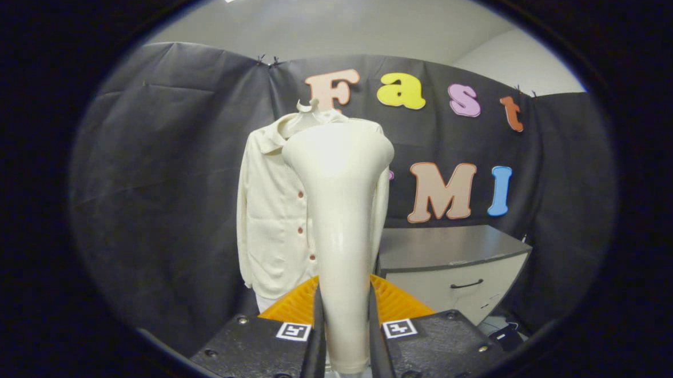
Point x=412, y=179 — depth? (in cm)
Roughly 76.9cm.
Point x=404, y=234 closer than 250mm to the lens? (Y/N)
N.
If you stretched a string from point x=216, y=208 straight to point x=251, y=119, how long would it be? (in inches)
Roughly 18.2in.
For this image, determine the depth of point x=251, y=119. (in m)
Roughly 0.733m.
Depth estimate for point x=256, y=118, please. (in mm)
Roughly 752mm.
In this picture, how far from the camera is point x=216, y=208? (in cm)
Roughly 59.8cm.
